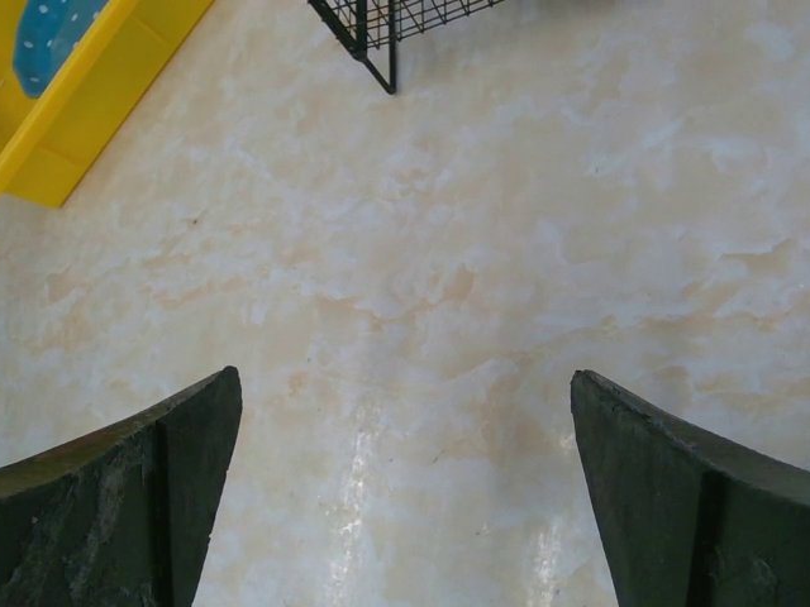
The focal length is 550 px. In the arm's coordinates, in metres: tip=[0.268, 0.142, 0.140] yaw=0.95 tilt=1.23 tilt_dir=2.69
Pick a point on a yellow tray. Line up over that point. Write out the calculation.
Yellow tray: at (22, 142)
Where the gripper would land: (524, 429)
Error right in the picture ≈ -0.348 m
Error up in the picture ≈ 0.216 m
Picture right, in the arm's axes = (cos(yaw), sin(yaw)) = (cos(0.95), sin(0.95)) = (0.582, 0.813)
Picture up, in the arm's axes = (-sin(yaw), cos(yaw)) = (-0.813, 0.582)
Move = error right * picture right + error up * picture up = -0.348 * (0.582, 0.813) + 0.216 * (-0.813, 0.582) = (-0.378, -0.157) m
Target = tip + move = (0.268, 0.142) + (-0.378, -0.157) = (-0.110, -0.015) m
Length of the move = sqrt((-0.378)^2 + (-0.157)^2) = 0.409 m
Already lined up (within 0.02 m)? 0.409 >= 0.02, so no
